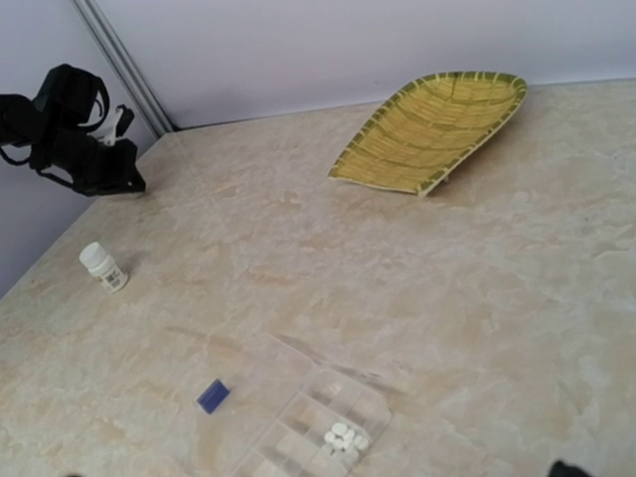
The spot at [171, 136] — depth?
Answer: I'd say 0.935 metres.
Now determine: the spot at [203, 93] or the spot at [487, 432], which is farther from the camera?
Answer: Farther: the spot at [203, 93]
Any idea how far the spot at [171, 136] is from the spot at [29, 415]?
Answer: About 0.600 metres.
